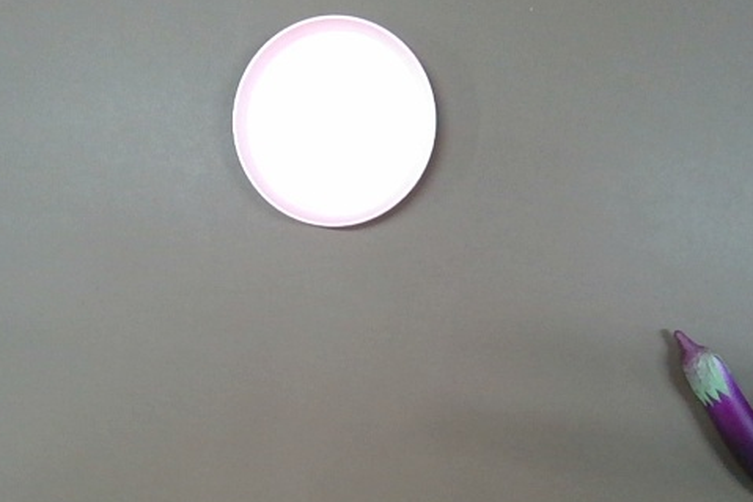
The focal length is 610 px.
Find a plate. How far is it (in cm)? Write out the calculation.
Pixel: (337, 104)
Edge pixels: (334, 16), (334, 225)
Size in the image = 225 - 16 = 209 px
Physical size ≈ 19.8 cm
Depth = focal length * physical size / size in the image = 610 * 19.8 / 209 = 57.8 cm
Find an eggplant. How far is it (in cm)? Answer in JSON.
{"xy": [752, 444], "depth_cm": 59.3}
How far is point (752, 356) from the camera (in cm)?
61.8
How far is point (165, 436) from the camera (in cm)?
67.1
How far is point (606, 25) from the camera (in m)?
0.58
